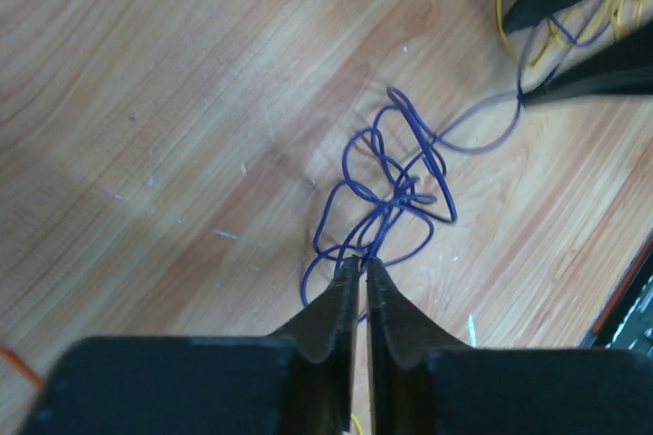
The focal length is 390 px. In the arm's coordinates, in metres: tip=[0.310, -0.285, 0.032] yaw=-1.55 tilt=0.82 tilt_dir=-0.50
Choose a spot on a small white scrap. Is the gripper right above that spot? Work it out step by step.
Small white scrap: at (472, 328)
Spot straight below the gripper: (336, 251)
Gap right in the picture ≈ 0.090 m
Gap up in the picture ≈ -0.060 m
Picture right, in the arm's axes = (cos(yaw), sin(yaw)) = (cos(-1.55), sin(-1.55)) = (0.021, -1.000)
Picture up, in the arm's axes = (-sin(yaw), cos(yaw)) = (1.000, 0.021)
Move = gap right · picture right + gap up · picture up = 0.090 · (0.021, -1.000) + (-0.060) · (1.000, 0.021) = (-0.058, -0.091) m
New position = tip + move = (0.310, -0.285) + (-0.058, -0.091) = (0.252, -0.376) m
Length of the move = √((-0.058)² + (-0.091)²) = 0.108 m
Lined up (within 0.02 m)? 0.108 ≥ 0.02, so no
